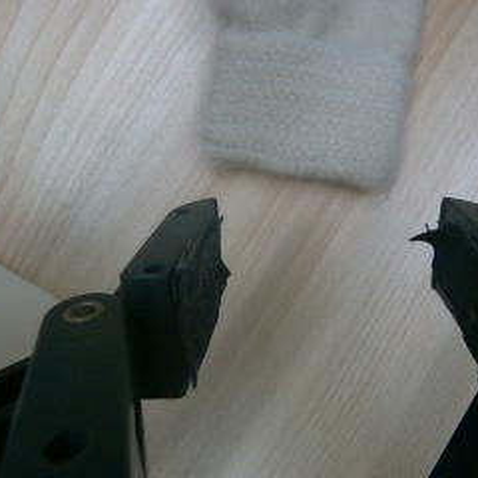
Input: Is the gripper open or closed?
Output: The gripper is open, with a wide gap between its fingers.
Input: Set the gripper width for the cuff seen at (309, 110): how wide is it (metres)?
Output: Roughly 0.050 metres
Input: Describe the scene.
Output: A dark gripper with worn, torn pads on its fingers is above a pale wood-grain surface. A beige knitted item with a ribbed band lies at the top of the view. Part of a plain whitish object or area shows at the left edge.
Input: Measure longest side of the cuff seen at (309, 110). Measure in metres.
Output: Roughly 0.076 metres
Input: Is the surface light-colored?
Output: Yes, it's light wood grain.
